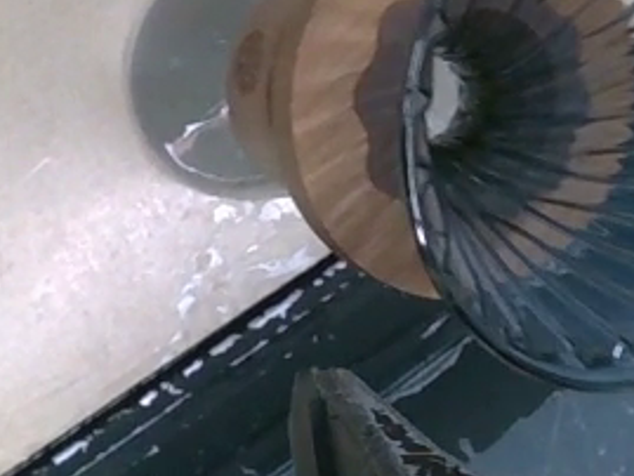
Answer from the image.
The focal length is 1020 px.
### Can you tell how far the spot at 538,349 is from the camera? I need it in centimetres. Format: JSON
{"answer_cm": 20.8}

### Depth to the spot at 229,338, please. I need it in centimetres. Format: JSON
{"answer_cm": 39.4}

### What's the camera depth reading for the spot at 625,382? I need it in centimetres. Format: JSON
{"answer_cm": 21.4}

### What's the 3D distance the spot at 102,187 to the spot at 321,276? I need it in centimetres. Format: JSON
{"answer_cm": 9.7}

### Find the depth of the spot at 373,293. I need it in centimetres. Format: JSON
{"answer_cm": 41.7}

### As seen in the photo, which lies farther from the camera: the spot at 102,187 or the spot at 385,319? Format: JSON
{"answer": "spot at 385,319"}

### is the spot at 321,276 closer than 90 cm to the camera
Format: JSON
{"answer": true}

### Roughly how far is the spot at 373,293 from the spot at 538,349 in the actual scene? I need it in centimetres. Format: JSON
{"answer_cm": 21.0}

